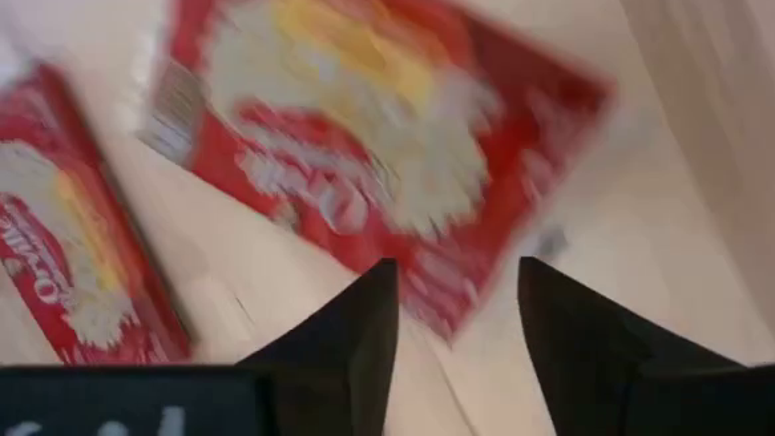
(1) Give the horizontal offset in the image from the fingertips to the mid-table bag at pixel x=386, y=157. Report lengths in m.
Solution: 0.024 meters to the left
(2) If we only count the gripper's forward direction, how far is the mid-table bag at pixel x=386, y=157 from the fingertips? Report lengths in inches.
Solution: approximately 2.1 inches
